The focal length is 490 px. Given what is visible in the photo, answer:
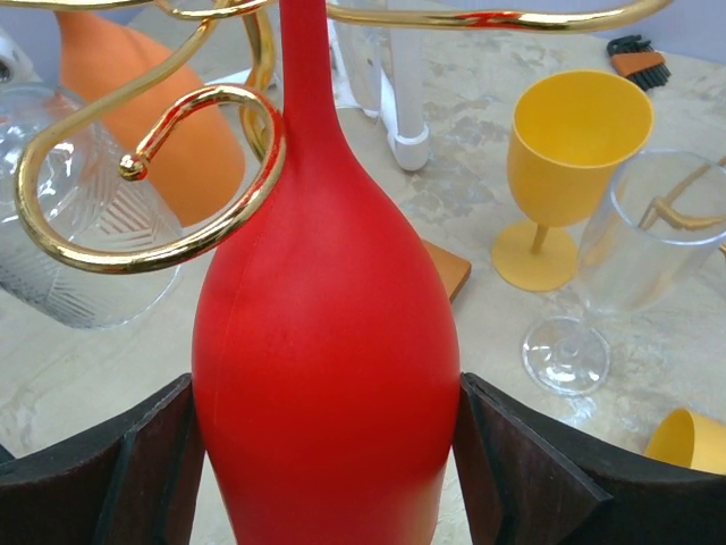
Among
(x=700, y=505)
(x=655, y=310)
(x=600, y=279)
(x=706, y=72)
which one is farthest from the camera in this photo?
(x=706, y=72)

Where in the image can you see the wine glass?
(575, 145)

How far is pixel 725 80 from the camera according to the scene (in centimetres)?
52.7

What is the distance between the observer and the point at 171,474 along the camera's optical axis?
102mm

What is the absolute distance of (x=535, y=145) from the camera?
13.94 inches

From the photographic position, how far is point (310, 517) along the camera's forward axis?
0.10m

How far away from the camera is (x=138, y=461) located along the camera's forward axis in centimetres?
8.5

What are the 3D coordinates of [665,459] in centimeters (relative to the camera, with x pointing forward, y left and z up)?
(34.3, -20.6, -12.8)

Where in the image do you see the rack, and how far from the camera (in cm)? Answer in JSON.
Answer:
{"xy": [145, 265], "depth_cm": 8.2}

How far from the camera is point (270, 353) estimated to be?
94 millimetres

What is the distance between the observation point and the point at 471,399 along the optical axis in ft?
0.39

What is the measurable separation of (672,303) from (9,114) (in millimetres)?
461

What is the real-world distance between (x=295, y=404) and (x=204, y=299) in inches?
1.19

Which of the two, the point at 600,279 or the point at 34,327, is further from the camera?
the point at 34,327

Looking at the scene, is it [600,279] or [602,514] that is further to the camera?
[600,279]

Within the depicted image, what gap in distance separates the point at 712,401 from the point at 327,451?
1.284ft

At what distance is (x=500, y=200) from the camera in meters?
0.49

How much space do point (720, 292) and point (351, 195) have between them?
0.44 m

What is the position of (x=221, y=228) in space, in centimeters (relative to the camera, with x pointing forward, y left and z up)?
(8.4, 2.5, 0.8)
